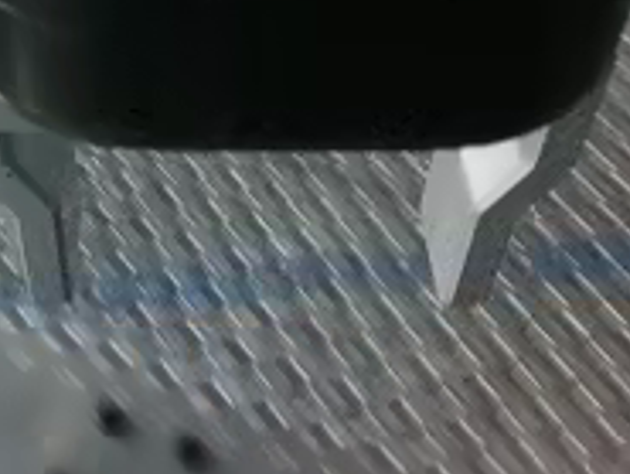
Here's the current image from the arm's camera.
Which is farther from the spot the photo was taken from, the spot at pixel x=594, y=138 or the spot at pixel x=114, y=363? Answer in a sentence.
I think the spot at pixel x=594, y=138.
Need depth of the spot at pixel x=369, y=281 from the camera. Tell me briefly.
Somewhere near 395 mm.
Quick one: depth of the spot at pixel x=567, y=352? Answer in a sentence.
I'd estimate 380 mm.
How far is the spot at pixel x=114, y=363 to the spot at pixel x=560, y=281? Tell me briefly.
Around 168 mm, point to point.
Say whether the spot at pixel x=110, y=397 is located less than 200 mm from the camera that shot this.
no
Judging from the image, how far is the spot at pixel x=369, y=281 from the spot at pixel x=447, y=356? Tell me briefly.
Straight line: 42 mm.
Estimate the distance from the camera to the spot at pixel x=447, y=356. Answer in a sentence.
It's about 375 mm away.
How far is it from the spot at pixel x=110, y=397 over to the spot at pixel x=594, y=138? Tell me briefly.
Around 235 mm, point to point.
